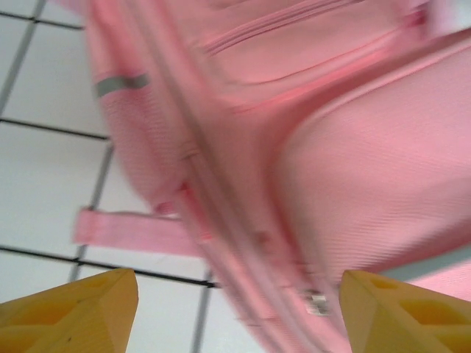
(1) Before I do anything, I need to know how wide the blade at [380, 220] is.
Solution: Blade not found
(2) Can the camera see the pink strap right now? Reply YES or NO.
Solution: YES
